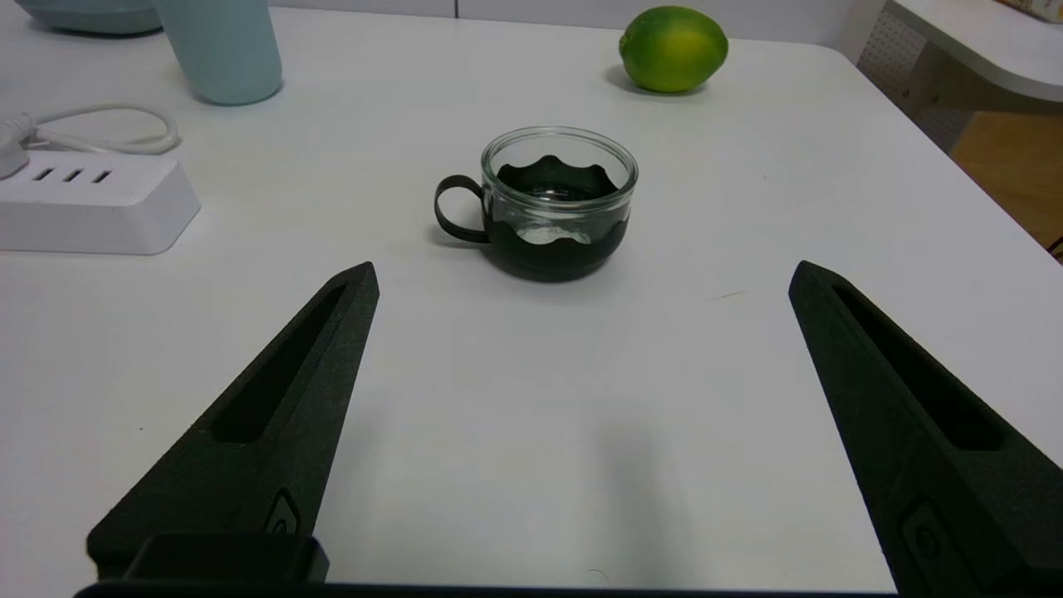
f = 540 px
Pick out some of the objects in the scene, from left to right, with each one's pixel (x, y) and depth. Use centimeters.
- white power strip: [76, 202]; 25.1 cm
- light blue cup: [227, 51]; 37.2 cm
- glass cup: [555, 200]; 24.1 cm
- green lime: [665, 48]; 41.8 cm

